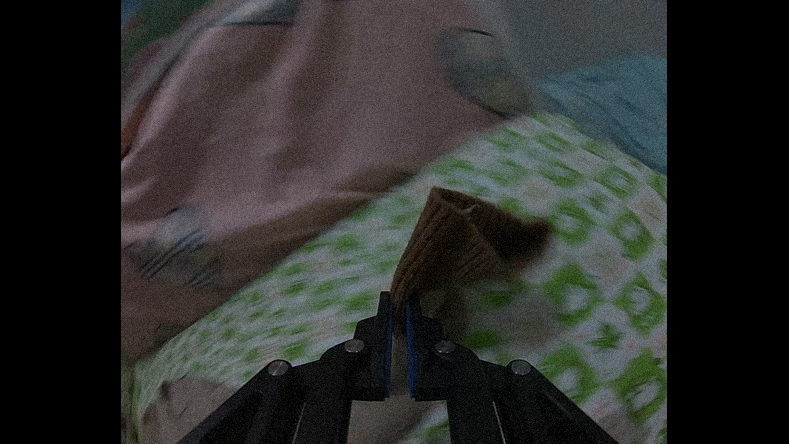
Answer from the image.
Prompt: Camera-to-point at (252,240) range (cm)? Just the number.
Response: 29.8

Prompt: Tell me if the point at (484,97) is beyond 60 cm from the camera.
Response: no

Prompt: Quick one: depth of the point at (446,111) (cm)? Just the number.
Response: 29.8

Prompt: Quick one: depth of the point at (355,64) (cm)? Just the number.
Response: 26.6

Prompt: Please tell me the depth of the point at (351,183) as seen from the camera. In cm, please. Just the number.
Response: 30.3

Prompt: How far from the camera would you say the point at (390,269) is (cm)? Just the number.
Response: 22.5

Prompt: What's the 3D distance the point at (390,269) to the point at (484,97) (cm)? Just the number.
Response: 26.3

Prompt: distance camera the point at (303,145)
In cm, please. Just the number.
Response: 28.7

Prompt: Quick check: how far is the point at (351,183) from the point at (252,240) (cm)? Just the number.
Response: 15.7

